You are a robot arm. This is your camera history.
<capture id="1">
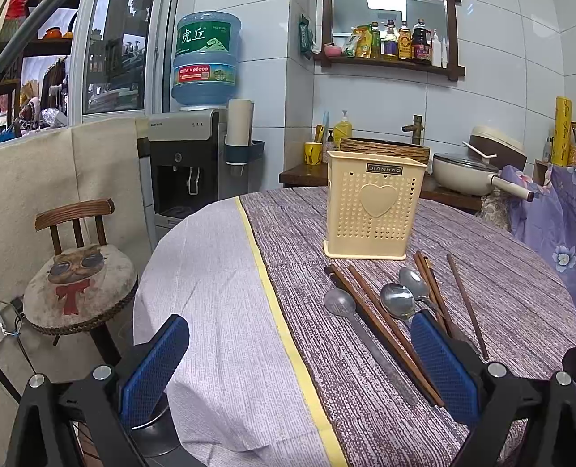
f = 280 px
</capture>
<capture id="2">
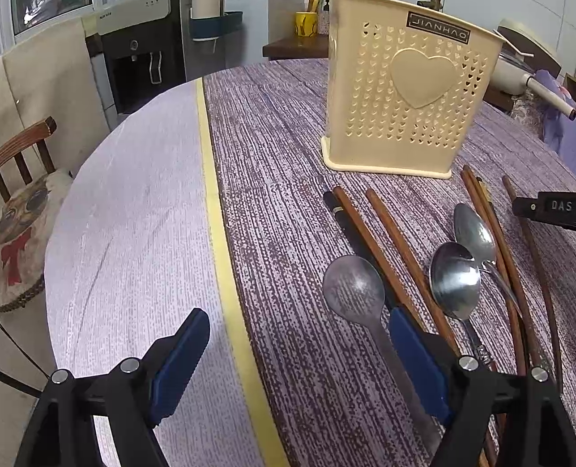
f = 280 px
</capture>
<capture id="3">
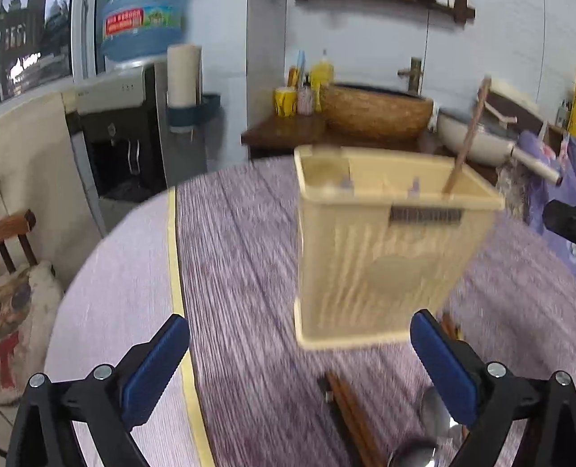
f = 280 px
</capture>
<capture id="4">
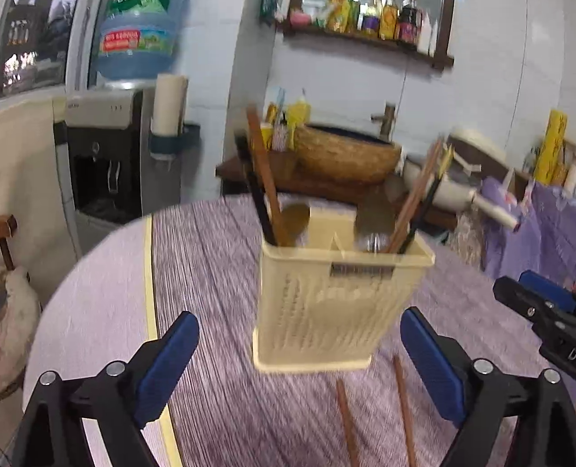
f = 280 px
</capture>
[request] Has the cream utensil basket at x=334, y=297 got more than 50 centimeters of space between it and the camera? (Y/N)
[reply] N
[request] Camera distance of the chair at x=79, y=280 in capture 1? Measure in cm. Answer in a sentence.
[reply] I'd say 48.6 centimeters.
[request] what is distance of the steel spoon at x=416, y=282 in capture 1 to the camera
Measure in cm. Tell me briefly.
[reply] Around 32.1 centimeters.
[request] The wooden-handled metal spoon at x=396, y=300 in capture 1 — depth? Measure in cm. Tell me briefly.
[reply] 28.4 centimeters or so.
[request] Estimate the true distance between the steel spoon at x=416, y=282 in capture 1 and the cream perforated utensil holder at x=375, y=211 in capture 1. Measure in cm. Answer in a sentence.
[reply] My estimate is 11.8 centimeters.
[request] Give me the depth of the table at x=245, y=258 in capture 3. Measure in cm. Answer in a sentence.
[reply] The camera is 32.8 centimeters from the table at x=245, y=258 in capture 3.
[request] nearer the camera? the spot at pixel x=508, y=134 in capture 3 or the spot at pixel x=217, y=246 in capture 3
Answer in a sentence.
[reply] That would be the spot at pixel x=217, y=246 in capture 3.
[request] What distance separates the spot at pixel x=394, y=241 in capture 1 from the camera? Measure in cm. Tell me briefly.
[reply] Around 40.2 centimeters.
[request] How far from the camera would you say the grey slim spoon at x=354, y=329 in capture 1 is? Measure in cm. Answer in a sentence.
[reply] It's 26.9 centimeters away.
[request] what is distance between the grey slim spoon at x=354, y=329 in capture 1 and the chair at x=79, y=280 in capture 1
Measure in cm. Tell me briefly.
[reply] Around 58.7 centimeters, point to point.
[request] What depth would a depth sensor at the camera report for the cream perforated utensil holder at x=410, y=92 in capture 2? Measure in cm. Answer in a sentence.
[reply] It's 17.6 centimeters away.
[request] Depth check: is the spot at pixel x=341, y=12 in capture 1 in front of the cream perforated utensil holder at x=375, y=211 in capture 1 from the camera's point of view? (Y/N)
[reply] N
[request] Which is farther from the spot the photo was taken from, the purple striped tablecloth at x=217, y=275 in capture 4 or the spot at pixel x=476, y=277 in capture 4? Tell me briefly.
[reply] the spot at pixel x=476, y=277 in capture 4
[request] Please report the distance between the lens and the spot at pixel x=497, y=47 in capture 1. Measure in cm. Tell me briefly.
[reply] Maybe 86.2 centimeters.
